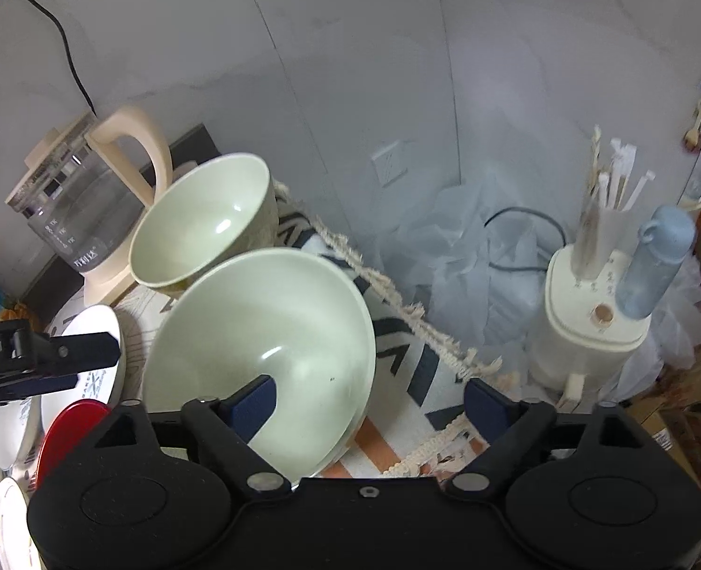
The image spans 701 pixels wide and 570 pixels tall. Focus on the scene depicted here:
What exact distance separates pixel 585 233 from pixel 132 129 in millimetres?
566

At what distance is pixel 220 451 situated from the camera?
0.065m

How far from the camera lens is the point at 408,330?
0.805 feet

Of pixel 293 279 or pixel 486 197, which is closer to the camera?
pixel 293 279

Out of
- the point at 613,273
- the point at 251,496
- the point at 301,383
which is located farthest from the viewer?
the point at 613,273

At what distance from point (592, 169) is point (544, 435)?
426 millimetres

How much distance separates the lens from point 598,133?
315 millimetres

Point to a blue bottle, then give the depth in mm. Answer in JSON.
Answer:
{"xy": [654, 265], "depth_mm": 314}

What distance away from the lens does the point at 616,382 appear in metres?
0.502

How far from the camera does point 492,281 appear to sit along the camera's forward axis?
2.521 feet

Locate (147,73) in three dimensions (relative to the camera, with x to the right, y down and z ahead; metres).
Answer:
(-0.296, -0.304, 0.370)

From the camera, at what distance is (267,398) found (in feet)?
0.414

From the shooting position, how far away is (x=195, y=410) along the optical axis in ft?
0.276

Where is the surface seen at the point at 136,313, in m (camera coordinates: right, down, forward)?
(-0.235, 0.029, 0.329)

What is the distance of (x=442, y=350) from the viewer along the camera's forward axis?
23.7 cm

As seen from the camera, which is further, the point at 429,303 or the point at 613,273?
the point at 429,303

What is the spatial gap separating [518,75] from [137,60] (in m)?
0.668

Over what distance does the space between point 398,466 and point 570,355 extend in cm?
41.4
